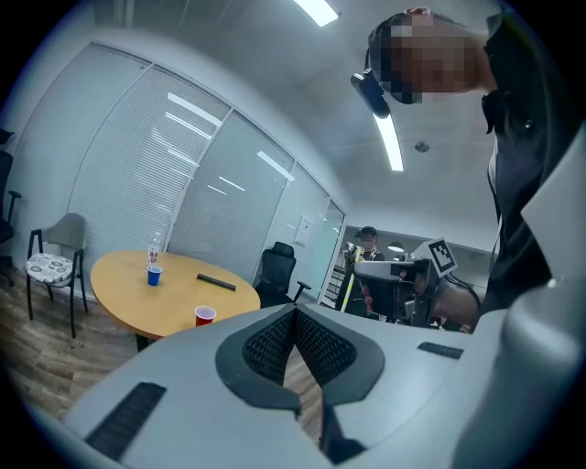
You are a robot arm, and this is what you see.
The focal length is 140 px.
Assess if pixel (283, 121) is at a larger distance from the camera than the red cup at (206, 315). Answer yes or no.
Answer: Yes.
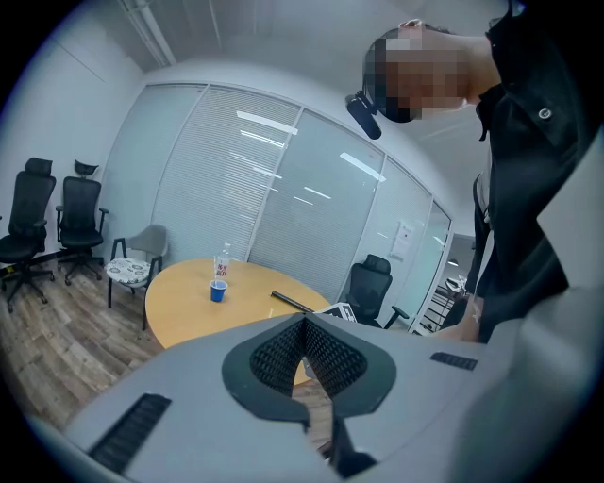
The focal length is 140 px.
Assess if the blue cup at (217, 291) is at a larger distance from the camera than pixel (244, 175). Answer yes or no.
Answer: No.
